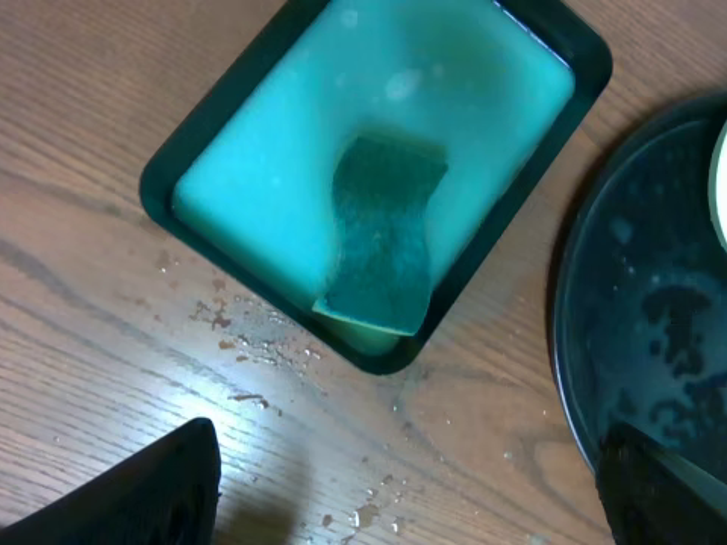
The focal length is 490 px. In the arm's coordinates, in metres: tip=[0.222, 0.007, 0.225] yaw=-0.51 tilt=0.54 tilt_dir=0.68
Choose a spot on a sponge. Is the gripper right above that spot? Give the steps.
Sponge: at (391, 171)
Spot straight below the gripper: (329, 340)
Offset right in the picture ~ 0.034 m
Offset up in the picture ~ 0.106 m
Picture right, in the arm's axes = (cos(yaw), sin(yaw)) = (cos(-0.51), sin(-0.51)) = (0.873, -0.488)
Picture up, in the arm's axes = (-sin(yaw), cos(yaw)) = (0.488, 0.873)
Move = offset right * picture right + offset up * picture up = 0.034 * (0.873, -0.488) + 0.106 * (0.488, 0.873) = (0.081, 0.076) m
Target = tip + move = (0.222, 0.007) + (0.081, 0.076) = (0.303, 0.083) m
Length of the move = sqrt(0.081**2 + 0.076**2) = 0.111 m
Lined up (within 0.02 m)? 0.111 >= 0.02, so no
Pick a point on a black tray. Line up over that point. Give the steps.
Black tray: at (670, 326)
Spot straight below the gripper: (329, 340)
Offset right in the picture ~ 0.254 m
Offset up in the picture ~ 0.008 m
Picture right, in the arm's axes = (cos(yaw), sin(yaw)) = (cos(-0.51), sin(-0.51)) = (0.873, -0.488)
Picture up, in the arm's axes = (-sin(yaw), cos(yaw)) = (0.488, 0.873)
Move = offset right * picture right + offset up * picture up = 0.254 * (0.873, -0.488) + 0.008 * (0.488, 0.873) = (0.226, -0.117) m
Target = tip + move = (0.222, 0.007) + (0.226, -0.117) = (0.448, -0.110) m
Length of the move = sqrt(0.226**2 + (-0.117)**2) = 0.254 m
Lined up to begin with (within 0.02 m)? 0.254 >= 0.02, so no
